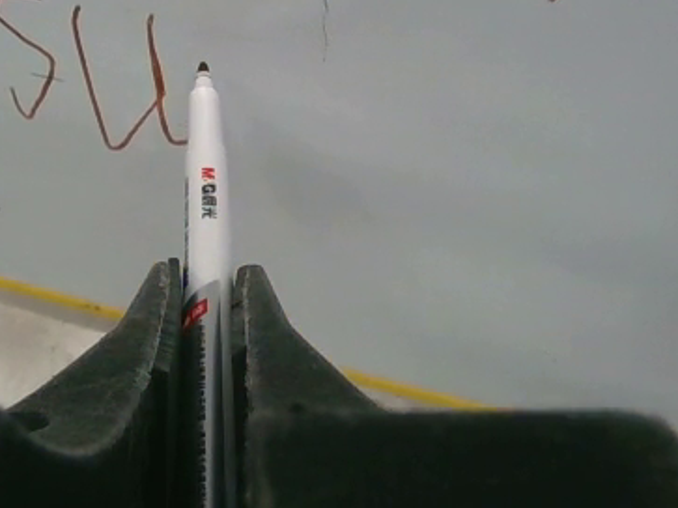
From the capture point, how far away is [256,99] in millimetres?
210

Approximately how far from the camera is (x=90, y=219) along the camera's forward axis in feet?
0.837

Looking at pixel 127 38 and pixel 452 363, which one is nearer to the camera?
pixel 127 38

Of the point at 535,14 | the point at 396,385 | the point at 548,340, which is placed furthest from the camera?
the point at 396,385

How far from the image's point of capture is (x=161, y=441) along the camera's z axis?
8.5 cm

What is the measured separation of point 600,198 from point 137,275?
16.0 cm

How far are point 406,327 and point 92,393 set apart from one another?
0.601ft

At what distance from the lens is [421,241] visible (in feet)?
0.767

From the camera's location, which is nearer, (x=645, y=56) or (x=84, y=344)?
(x=645, y=56)

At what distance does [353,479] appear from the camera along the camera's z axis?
3.4 cm

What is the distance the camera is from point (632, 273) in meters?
0.227

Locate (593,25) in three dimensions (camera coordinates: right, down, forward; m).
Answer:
(0.061, -0.055, 0.180)

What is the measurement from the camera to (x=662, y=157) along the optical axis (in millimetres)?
200

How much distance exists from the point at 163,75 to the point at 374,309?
10.7 centimetres

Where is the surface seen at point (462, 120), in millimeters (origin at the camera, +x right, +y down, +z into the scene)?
(33, -37, 203)

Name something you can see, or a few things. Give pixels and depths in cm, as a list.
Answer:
- white marker (204,202): 15.2 cm

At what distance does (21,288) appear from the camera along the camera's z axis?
287 mm
